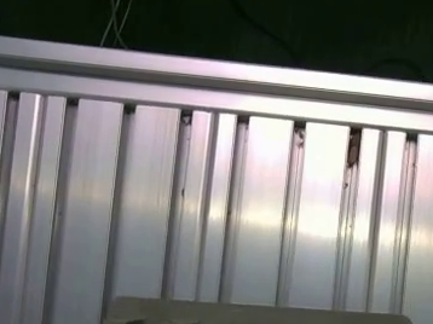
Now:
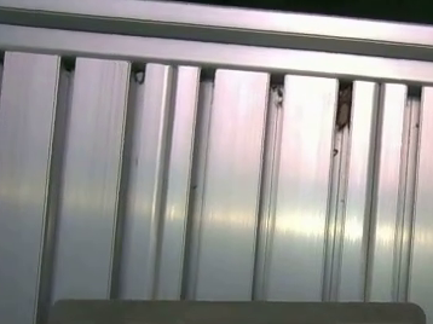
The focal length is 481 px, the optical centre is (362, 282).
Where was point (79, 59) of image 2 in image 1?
[138, 107]
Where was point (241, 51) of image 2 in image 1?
[270, 101]
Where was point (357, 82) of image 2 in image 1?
[365, 129]
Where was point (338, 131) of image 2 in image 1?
[348, 168]
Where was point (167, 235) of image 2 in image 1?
[208, 249]
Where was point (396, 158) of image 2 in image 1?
[395, 192]
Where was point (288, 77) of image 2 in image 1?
[309, 124]
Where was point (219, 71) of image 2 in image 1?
[252, 118]
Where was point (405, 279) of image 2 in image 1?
[400, 291]
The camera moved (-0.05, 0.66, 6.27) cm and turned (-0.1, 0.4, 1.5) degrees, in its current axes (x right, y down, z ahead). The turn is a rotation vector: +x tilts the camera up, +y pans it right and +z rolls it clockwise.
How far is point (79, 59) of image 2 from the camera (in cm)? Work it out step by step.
Match in image 1: (138, 107)
Lens distortion: too large to triangulate
Depth ≈ 27.2 cm
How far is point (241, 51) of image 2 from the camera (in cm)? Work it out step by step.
Match in image 1: (270, 101)
Lens distortion: small
Corrected for the turn = (270, 101) rotated by (0.1, -0.4, -1.5) degrees = (262, 102)
Parallax in y = 102 − 51 = 51 px
Pixels from centre = 102 − 282 = -180 px
Depth = (focal length × move down − pixels from centre × move ahead) ÷ parallax = (481 × 0.66 − (-180) × 6.27) ÷ 51 = (317.46 − (-1128.6)) ÷ 51 = 1446.06 ÷ 51 = 28.4 cm
